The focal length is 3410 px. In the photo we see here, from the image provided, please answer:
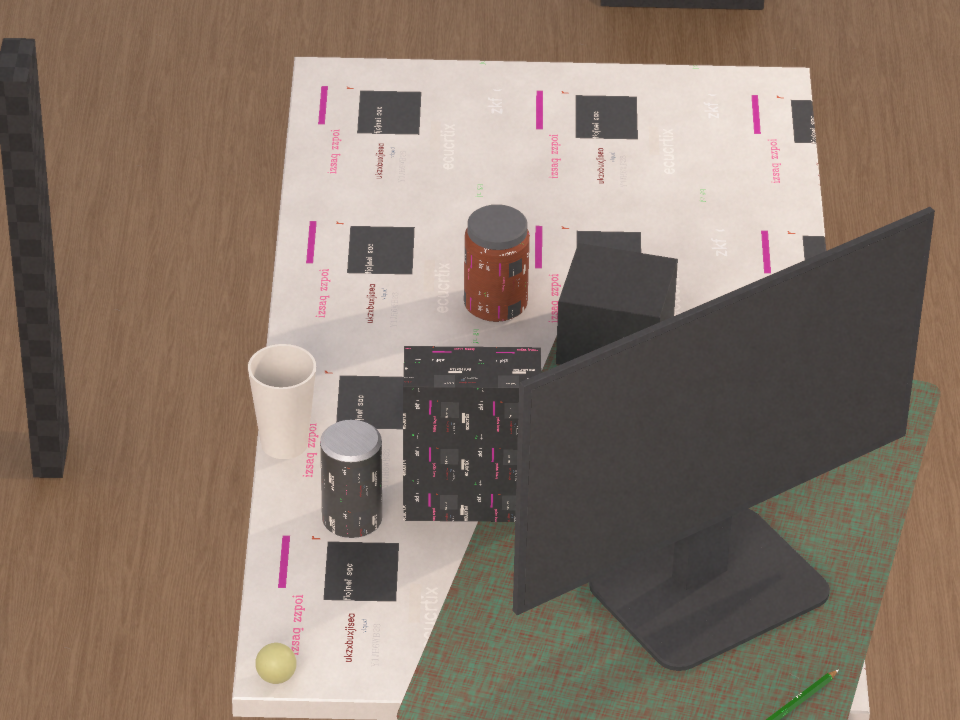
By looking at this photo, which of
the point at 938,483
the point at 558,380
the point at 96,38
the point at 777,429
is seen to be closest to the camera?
the point at 558,380

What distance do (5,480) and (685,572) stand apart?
1724 mm

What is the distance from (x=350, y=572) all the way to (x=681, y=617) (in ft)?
1.183

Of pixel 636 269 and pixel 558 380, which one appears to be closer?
pixel 558 380

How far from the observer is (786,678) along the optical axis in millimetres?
3566

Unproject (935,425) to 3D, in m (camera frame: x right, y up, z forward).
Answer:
(0.695, -0.100, 5.209)

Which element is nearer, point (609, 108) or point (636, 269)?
point (636, 269)

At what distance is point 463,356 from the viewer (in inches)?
143.44

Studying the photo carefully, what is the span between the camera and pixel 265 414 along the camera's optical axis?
3.763 meters

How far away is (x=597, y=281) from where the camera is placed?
12.792 feet

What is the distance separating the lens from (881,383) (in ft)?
11.862

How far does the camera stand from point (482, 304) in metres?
3.970

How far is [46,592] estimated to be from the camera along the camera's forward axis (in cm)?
491.2

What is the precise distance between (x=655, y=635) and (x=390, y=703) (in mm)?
292

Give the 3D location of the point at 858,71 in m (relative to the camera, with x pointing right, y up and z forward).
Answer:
(0.653, 0.498, 5.891)

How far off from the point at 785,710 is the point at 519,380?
0.446 m

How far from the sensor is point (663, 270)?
3.916 m
